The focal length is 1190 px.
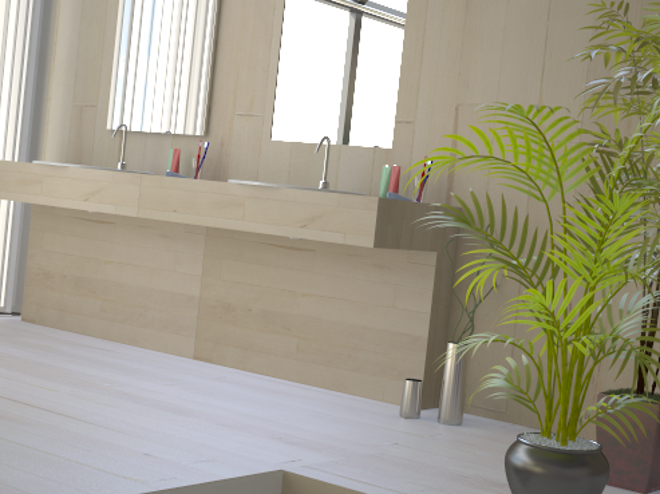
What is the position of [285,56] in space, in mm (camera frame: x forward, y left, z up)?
(5108, 187, 815)

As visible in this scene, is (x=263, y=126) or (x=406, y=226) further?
(x=263, y=126)

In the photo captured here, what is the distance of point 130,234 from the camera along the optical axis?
5472 millimetres

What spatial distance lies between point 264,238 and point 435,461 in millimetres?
1679

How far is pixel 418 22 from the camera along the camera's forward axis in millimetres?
4669

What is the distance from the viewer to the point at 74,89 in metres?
5.97

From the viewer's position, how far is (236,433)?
3678 millimetres

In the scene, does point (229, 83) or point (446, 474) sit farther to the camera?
point (229, 83)

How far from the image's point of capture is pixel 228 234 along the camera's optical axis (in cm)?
509

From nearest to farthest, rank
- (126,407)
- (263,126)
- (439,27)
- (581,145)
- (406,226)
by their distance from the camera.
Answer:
(581,145) → (126,407) → (406,226) → (439,27) → (263,126)

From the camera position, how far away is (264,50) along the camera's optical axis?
518 centimetres

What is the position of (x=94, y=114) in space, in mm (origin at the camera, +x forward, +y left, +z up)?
(5870, 1145, 647)

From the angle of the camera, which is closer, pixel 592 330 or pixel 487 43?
pixel 592 330

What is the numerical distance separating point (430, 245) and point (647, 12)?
3.72 feet

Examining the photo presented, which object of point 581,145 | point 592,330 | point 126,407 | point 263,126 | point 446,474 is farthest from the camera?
point 263,126

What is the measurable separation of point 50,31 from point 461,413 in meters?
3.06

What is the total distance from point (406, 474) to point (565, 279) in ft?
3.07

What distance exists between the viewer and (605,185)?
9.21 ft

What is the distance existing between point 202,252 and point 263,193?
83 centimetres

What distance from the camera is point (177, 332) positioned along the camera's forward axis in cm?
526

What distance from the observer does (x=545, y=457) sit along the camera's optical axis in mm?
2800

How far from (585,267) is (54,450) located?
149cm

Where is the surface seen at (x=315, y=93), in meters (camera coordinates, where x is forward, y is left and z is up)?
(5.00, 0.06, 0.65)
